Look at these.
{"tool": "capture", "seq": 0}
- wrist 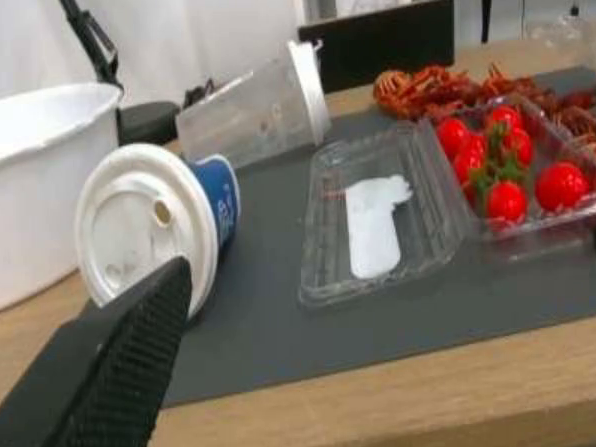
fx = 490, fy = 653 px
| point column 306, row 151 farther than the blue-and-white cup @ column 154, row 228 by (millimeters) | 236 |
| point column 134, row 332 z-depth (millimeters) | 95 |
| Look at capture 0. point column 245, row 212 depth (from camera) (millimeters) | 449 |
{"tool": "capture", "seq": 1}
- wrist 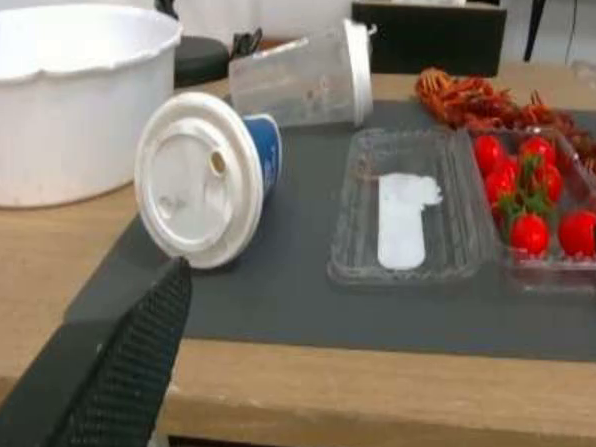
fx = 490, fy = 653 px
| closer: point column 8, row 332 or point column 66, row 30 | point column 8, row 332 |
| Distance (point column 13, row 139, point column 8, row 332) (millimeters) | 134 |
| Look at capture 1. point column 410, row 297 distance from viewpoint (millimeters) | 321 |
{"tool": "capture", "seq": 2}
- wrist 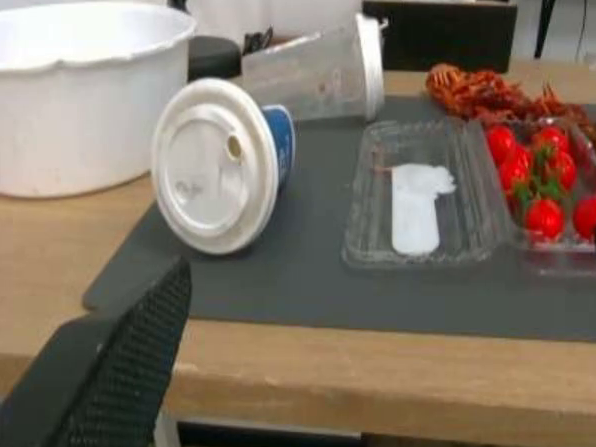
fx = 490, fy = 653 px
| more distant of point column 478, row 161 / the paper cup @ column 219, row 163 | point column 478, row 161 |
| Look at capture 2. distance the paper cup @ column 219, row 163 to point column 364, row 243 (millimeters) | 110 |
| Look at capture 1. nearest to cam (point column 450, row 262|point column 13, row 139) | point column 450, row 262 |
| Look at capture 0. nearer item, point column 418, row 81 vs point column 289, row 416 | point column 289, row 416 |
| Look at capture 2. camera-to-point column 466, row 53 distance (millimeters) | 719 |
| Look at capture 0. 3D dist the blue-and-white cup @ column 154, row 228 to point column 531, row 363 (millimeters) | 217 |
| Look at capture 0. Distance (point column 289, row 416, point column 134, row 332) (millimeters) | 160 |
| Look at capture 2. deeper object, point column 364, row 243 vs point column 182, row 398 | point column 364, row 243 |
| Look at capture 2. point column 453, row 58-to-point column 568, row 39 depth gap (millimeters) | 1891 |
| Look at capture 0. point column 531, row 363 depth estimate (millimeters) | 231 |
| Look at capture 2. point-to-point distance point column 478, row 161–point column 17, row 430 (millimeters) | 374 |
